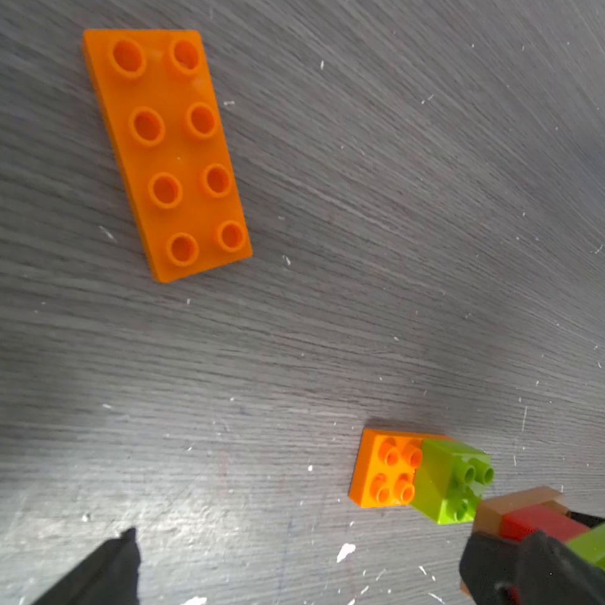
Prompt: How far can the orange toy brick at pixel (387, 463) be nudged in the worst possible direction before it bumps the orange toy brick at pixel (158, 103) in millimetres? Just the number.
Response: 97

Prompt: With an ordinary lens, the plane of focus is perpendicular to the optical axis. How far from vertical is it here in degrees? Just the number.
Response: 57

